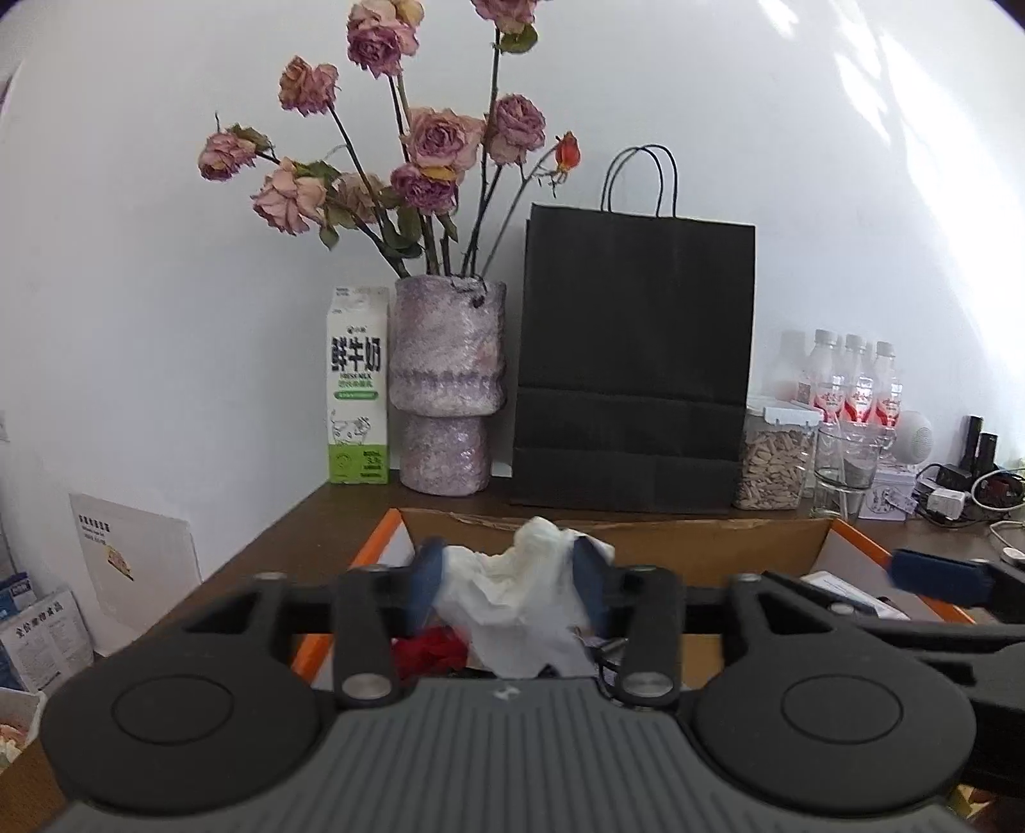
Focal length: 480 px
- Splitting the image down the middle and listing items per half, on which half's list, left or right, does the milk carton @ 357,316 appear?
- left
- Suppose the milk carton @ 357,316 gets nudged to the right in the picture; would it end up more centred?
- yes
